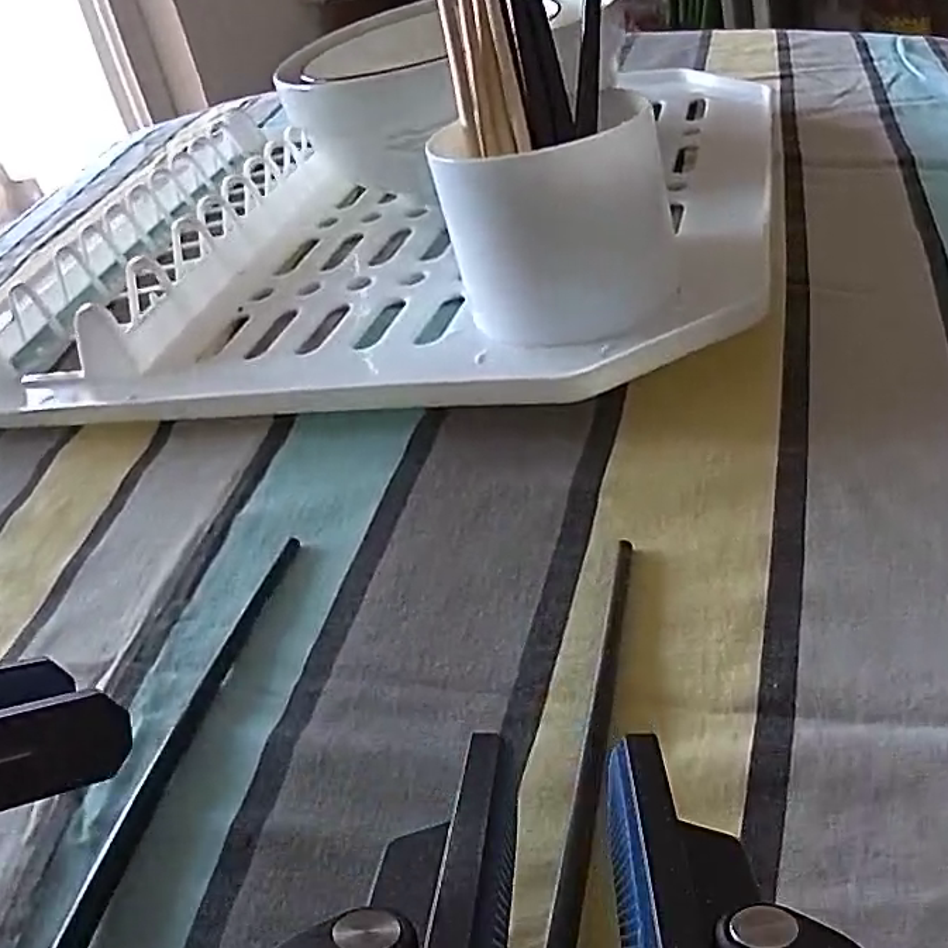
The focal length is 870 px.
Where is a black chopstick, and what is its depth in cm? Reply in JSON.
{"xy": [588, 41], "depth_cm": 24.5}
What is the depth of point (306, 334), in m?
0.291
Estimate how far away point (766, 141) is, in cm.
33.0
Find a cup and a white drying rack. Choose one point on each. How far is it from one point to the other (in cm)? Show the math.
Cup: pixel (564, 238), depth ~ 22.4 cm
White drying rack: pixel (235, 276), depth ~ 34.2 cm
Gap in the image plane ~ 14.2 cm
Depth gap = 34.2 - 22.4 = 11.8 cm
Straight-line distance = sqrt(gap in the image plane**2 + depth gap**2) = sqrt(14.2**2 + 11.8**2) = 18.5 cm
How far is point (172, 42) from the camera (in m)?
1.063
